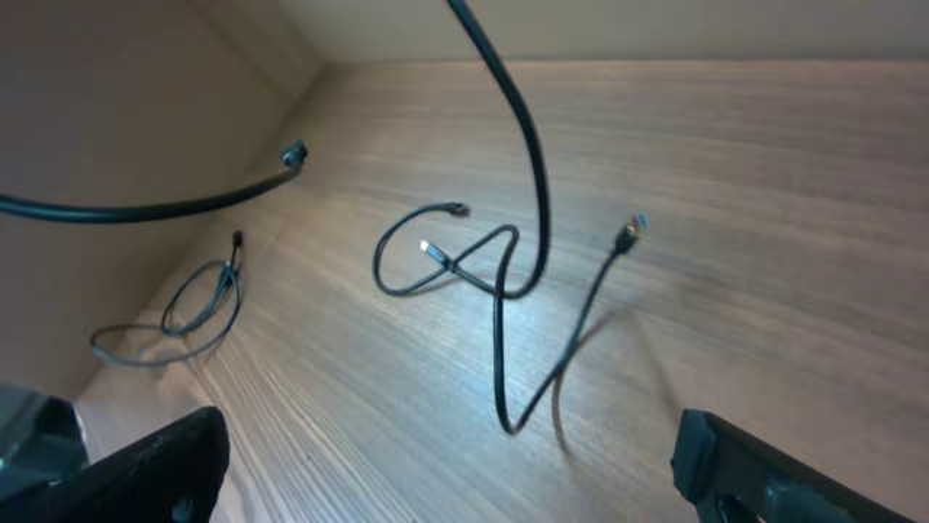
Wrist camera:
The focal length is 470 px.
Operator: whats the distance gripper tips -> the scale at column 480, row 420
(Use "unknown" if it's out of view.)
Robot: unknown
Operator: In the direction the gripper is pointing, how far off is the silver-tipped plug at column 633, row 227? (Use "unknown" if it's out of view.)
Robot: About 32.3 centimeters, forward only.
